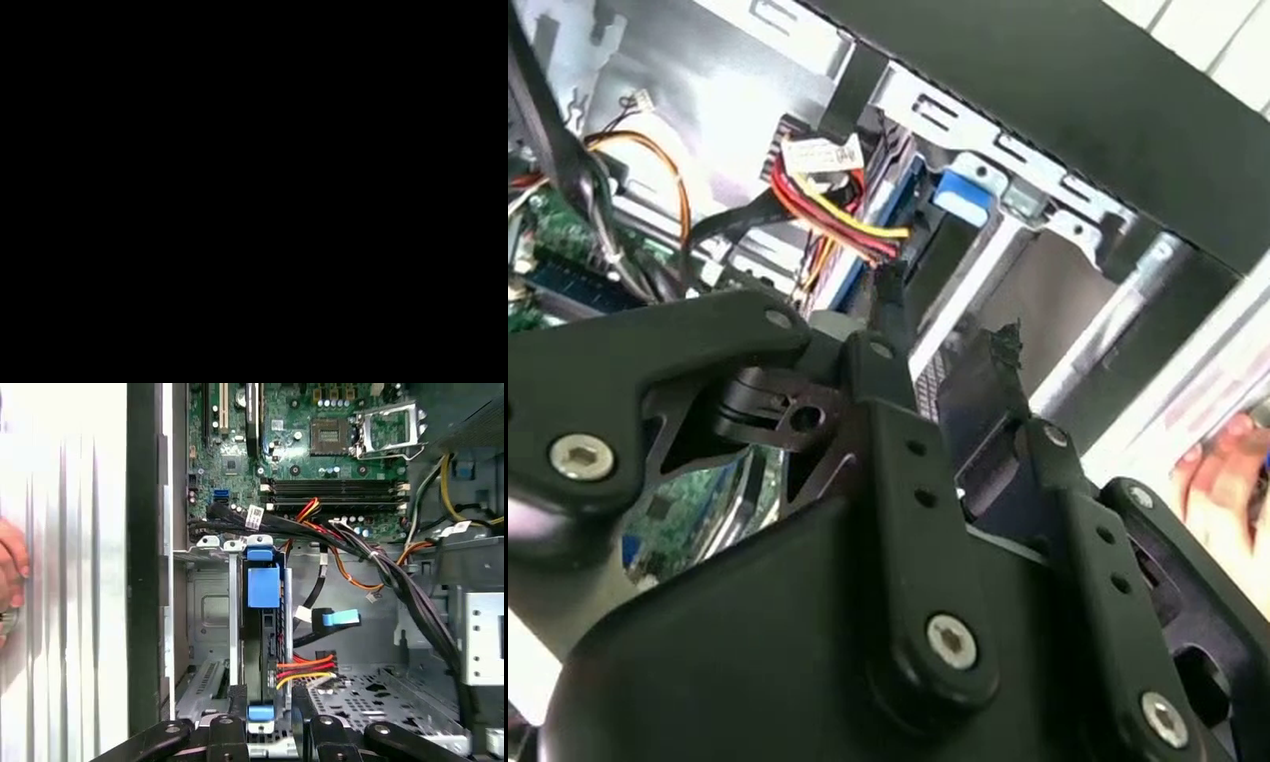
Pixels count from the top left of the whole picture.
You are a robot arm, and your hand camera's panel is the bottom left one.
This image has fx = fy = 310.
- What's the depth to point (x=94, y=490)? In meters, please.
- 0.365 m
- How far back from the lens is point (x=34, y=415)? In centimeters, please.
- 36.6 cm
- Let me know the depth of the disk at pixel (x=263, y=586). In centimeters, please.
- 20.7 cm
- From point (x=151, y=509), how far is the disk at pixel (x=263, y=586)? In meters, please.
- 0.085 m
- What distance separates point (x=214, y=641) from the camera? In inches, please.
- 14.1 in
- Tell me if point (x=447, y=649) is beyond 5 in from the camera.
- Yes
